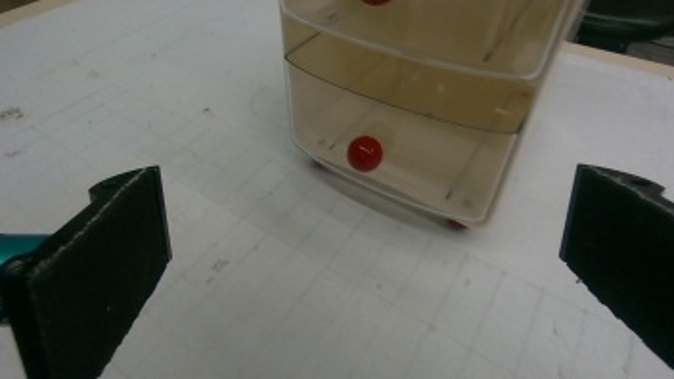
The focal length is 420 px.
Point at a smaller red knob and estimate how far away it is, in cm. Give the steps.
Position in the image: (366, 154)
Edges: (364, 136), (364, 171)
Apparent span = 171 − 136 = 35 px
Real span ≈ 1.6 cm
Depth = focal length × real span ÷ apparent span = 420 × 1.6 ÷ 35 = 19.2 cm
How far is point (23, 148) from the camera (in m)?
0.294
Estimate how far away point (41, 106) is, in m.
0.335
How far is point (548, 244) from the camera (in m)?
0.223
